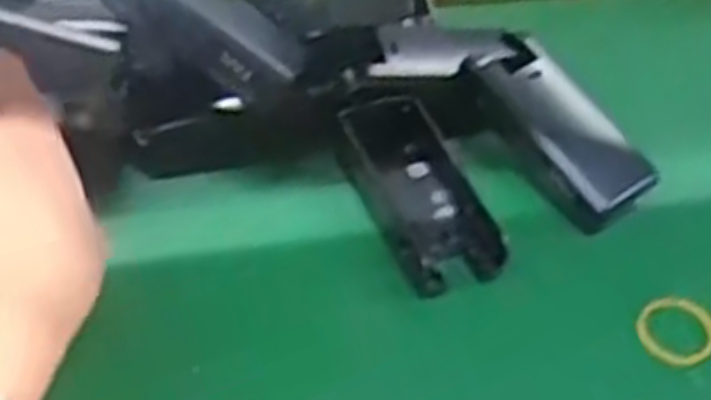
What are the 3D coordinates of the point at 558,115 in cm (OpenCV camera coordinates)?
(9.8, -4.1, 59.1)

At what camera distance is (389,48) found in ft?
1.987

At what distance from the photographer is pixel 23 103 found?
42.9 cm

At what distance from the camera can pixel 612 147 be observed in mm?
592

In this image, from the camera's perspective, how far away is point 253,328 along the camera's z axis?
58.6 cm

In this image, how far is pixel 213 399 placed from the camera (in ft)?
1.904

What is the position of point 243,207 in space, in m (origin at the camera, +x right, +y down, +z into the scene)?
(-0.056, 0.004, 0.596)

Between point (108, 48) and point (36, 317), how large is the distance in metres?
0.204

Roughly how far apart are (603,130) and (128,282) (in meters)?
0.243

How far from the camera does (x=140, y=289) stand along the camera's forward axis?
576 millimetres

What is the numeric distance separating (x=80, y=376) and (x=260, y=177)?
0.429 feet

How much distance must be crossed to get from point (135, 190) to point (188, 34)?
8.8 cm

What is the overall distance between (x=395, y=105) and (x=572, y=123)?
0.285ft

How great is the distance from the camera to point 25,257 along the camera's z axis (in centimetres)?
37.2

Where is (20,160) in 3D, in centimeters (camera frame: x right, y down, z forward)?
(-11.5, -1.4, 40.4)

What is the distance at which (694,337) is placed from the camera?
56.2 centimetres

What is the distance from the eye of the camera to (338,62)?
0.600 metres
